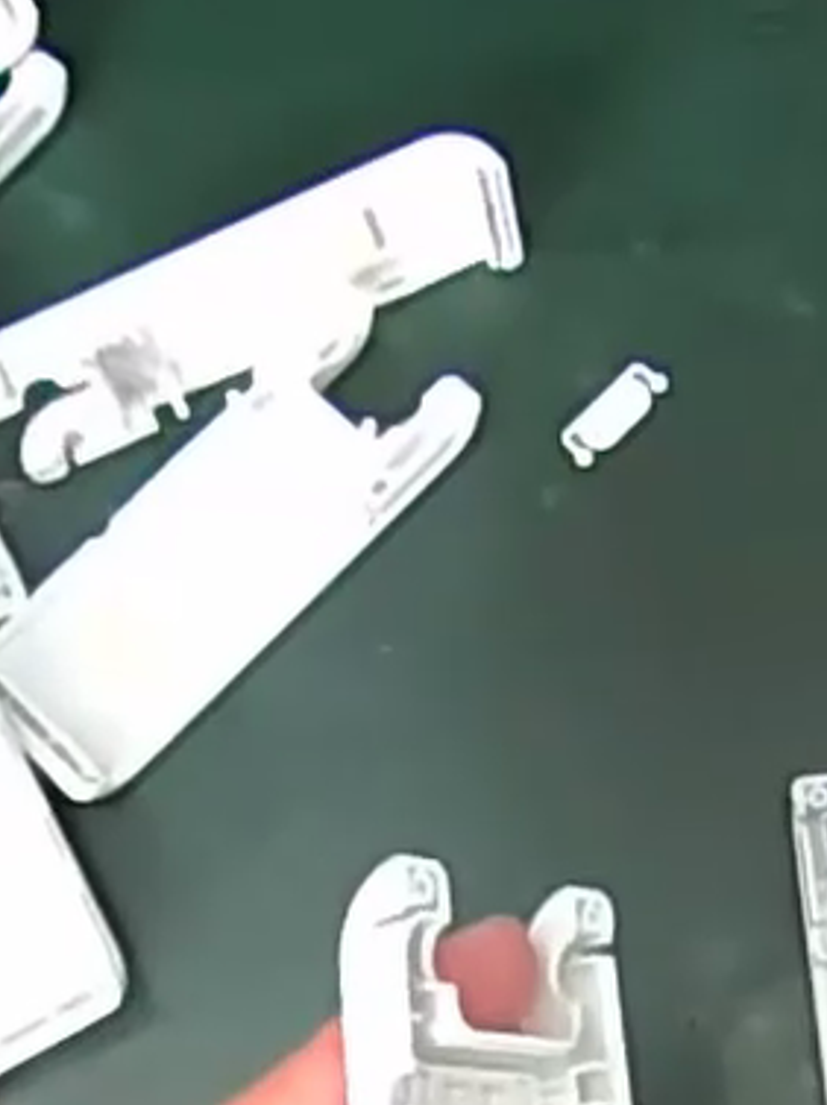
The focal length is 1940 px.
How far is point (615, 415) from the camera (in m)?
0.37
